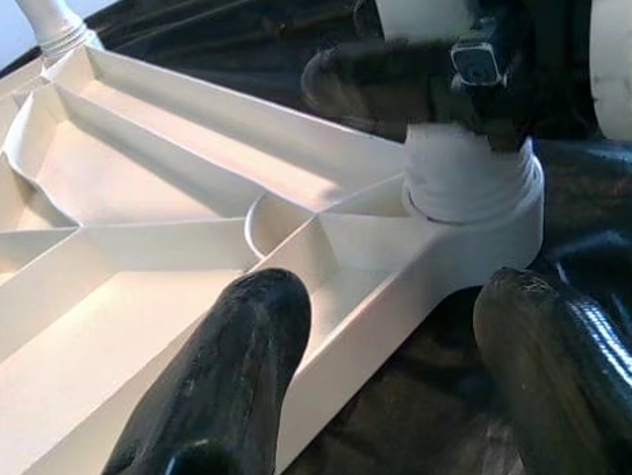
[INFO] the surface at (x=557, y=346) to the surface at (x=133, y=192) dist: 29 centimeters
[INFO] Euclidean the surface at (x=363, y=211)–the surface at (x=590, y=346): 16 centimeters
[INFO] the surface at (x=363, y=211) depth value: 22 centimeters
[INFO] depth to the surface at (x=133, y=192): 32 centimeters
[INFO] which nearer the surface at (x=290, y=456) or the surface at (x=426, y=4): the surface at (x=426, y=4)
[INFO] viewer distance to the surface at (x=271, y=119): 29 centimeters
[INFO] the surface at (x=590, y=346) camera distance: 7 centimeters
